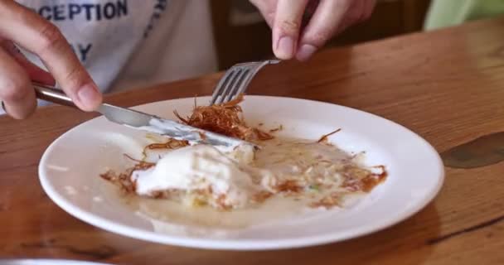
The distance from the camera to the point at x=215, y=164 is 0.66 m.
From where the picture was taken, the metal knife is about 0.71 m away.
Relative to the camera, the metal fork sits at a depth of 0.81 m.
